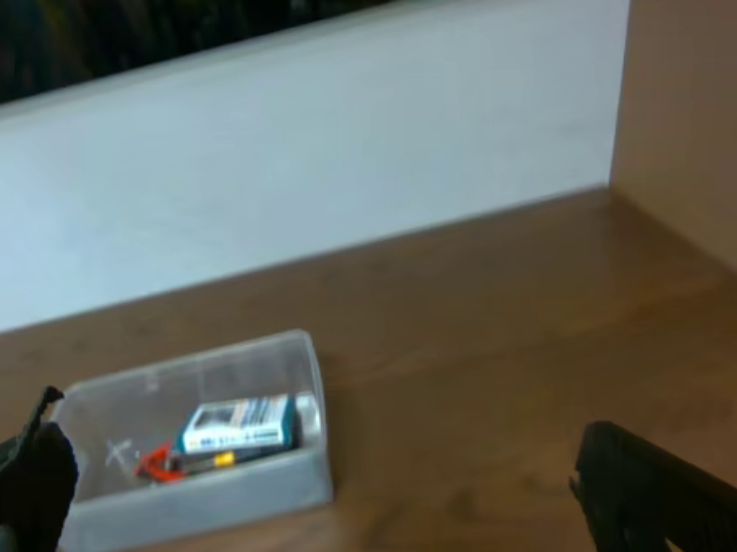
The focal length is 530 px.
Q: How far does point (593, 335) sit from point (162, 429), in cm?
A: approx. 56 cm
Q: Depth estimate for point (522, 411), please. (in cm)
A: approx. 61 cm
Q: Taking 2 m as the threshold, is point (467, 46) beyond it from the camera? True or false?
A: false
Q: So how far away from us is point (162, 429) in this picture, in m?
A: approx. 0.65 m
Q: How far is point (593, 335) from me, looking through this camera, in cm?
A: approx. 70 cm
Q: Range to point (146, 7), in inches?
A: approx. 29 in
